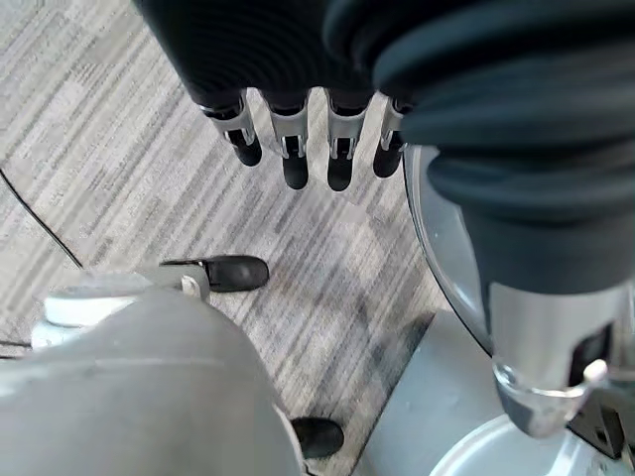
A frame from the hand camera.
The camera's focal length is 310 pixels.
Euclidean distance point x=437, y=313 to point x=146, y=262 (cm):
54.2
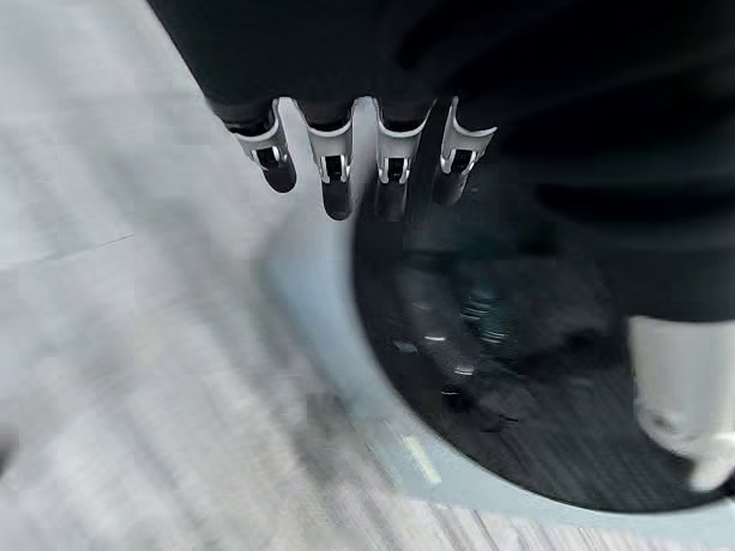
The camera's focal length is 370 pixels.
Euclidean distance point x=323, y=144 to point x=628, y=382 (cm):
39.9
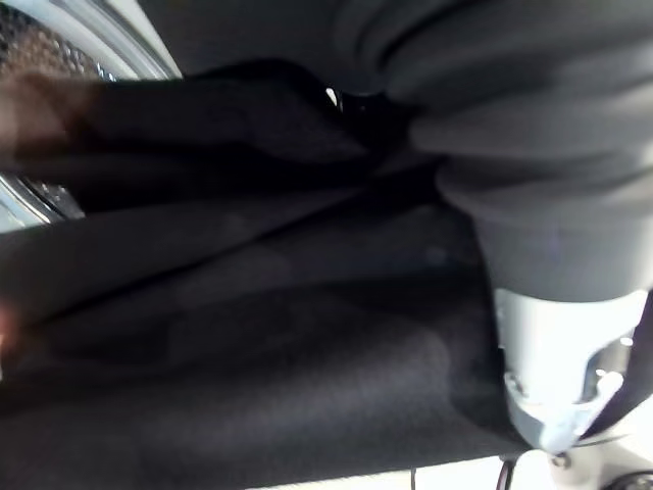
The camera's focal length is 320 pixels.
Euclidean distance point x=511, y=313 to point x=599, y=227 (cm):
3.1
